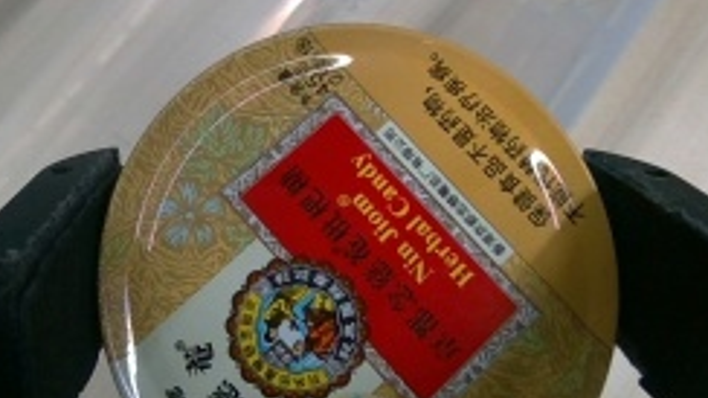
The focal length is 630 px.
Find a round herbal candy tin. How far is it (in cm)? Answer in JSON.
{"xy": [358, 274], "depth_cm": 7.9}
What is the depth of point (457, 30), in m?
0.24
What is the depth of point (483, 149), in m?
0.08
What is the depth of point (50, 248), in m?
0.07
